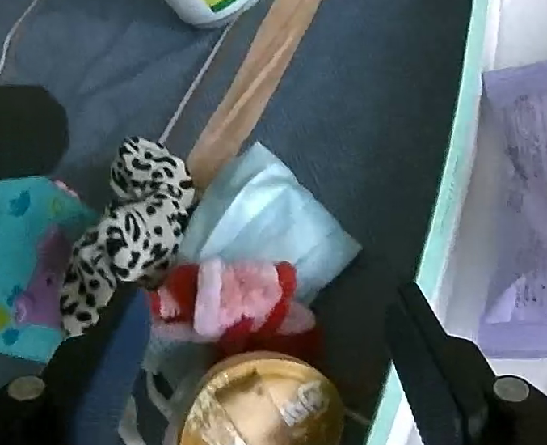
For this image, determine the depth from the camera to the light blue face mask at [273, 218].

Around 162 mm.

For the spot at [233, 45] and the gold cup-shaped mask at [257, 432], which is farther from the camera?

I think the spot at [233, 45].

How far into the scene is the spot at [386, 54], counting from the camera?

Around 198 mm.

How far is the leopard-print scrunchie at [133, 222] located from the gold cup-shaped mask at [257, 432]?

approx 72 mm

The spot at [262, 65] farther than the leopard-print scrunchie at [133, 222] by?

By about 78 mm.

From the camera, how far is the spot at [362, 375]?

It's 154 mm away.

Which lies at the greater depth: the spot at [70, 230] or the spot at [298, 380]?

The farther one is the spot at [70, 230].

